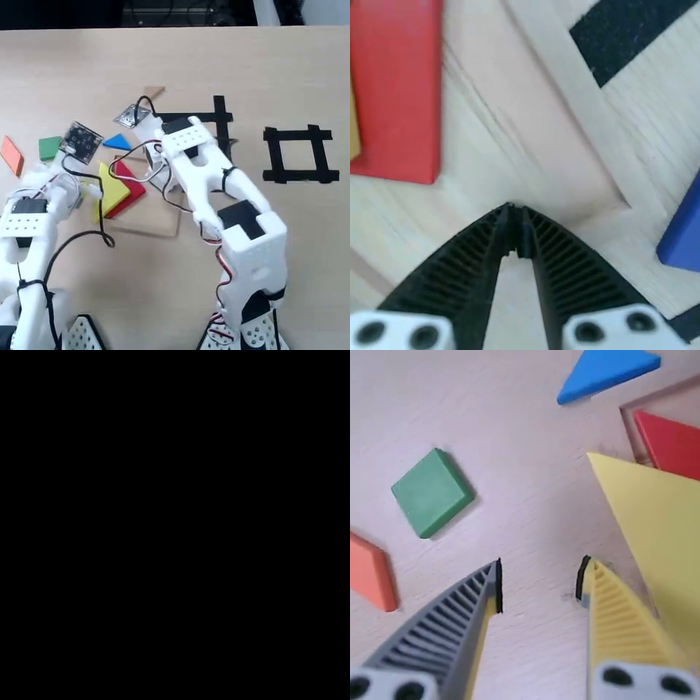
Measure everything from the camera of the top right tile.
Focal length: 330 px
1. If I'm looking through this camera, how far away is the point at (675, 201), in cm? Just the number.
11.6
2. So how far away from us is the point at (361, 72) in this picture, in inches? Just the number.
3.8
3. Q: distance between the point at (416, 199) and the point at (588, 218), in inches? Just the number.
2.5
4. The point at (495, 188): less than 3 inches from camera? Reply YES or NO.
NO
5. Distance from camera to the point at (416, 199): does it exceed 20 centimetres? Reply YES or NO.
NO
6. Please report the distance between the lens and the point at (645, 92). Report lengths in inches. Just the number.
3.9
